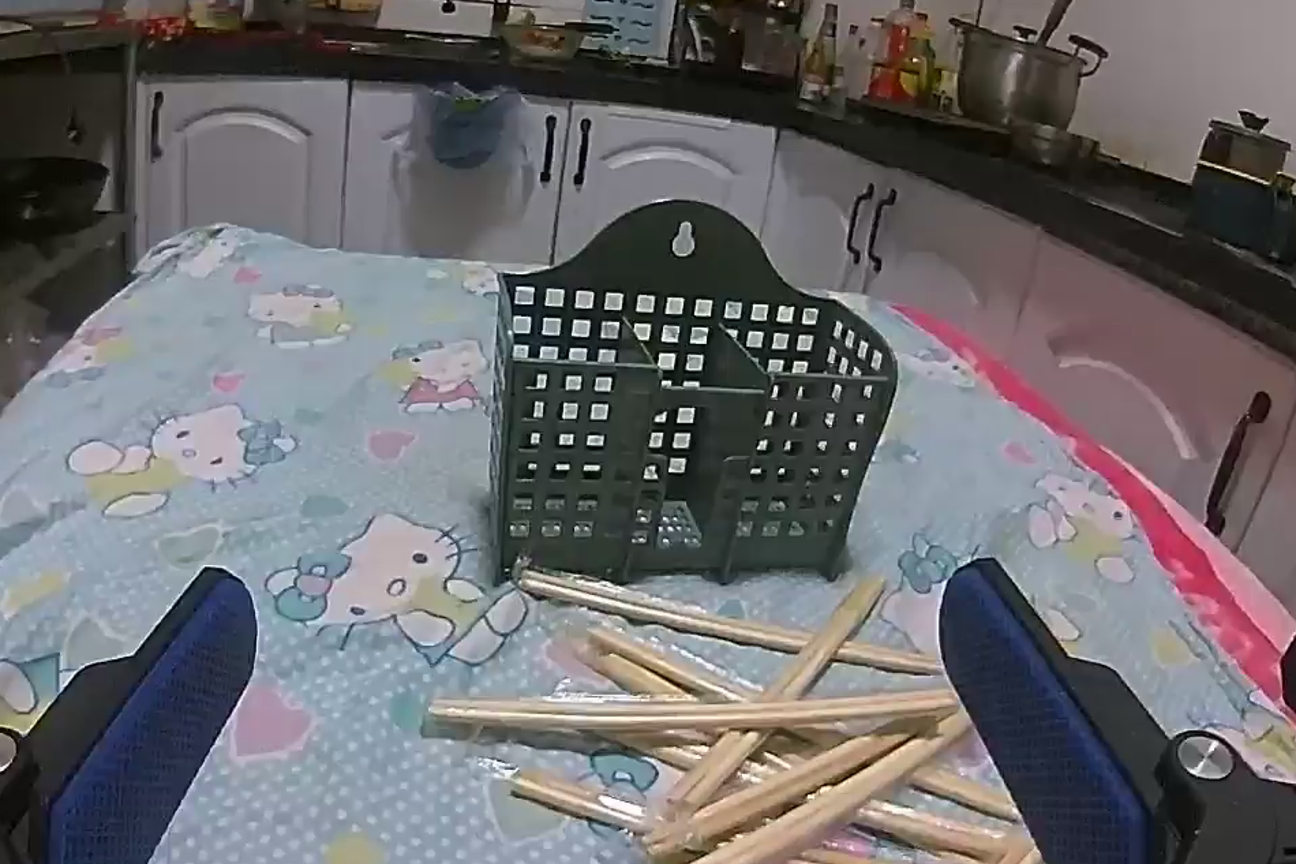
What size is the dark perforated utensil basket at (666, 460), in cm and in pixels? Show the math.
Actual size: about 17.5 cm
Edge pixels: (693, 202), (693, 572)
Size in the image = 572 - 202 = 370 px
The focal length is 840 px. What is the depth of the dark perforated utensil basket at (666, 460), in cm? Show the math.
Depth = focal length * actual size / size in the image = 840 * 17.5 / 370 = 39.7 cm
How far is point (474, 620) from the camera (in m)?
0.33
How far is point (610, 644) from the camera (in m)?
0.32
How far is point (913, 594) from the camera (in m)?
0.38
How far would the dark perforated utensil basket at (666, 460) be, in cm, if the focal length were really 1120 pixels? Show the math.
Depth = focal length * actual size / size in the image = 1120 * 17.5 / 370 = 53.0 cm
